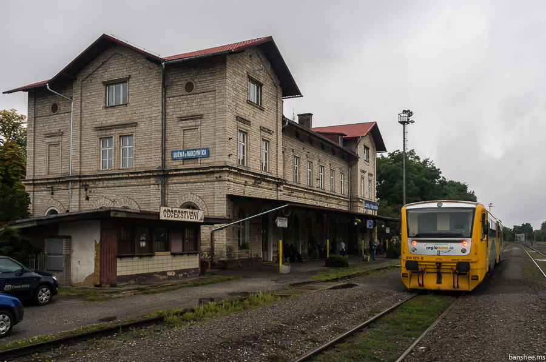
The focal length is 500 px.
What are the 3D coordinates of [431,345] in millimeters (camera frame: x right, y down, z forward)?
(2608, 2713, 8273)

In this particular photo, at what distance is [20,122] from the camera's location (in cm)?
3816

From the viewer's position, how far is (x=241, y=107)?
25109mm

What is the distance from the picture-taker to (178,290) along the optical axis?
16031 mm

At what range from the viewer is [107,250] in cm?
1594

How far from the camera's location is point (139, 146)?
25734 mm

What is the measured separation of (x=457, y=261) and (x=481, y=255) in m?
1.11

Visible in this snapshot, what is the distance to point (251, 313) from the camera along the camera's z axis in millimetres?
10758

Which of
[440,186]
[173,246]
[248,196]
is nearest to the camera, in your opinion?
[173,246]

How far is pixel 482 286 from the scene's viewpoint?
17.0m

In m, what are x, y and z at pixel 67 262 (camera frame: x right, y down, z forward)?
(-6.78, 2.70, 16.55)

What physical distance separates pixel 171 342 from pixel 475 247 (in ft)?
30.7

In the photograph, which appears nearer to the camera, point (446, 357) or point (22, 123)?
point (446, 357)

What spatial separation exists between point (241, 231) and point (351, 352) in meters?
17.2

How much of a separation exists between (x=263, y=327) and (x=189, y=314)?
222cm

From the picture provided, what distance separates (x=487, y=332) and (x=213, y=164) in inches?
649

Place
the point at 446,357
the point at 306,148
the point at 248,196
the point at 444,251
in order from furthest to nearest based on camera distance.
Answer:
1. the point at 306,148
2. the point at 248,196
3. the point at 444,251
4. the point at 446,357

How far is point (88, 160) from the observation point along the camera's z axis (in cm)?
2723

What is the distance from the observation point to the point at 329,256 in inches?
1023

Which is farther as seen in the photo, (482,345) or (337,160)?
(337,160)

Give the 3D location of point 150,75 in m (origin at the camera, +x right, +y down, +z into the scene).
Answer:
(-6.27, -5.39, 25.59)

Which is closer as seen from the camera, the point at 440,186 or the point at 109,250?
the point at 109,250

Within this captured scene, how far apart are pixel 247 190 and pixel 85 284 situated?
1040 cm
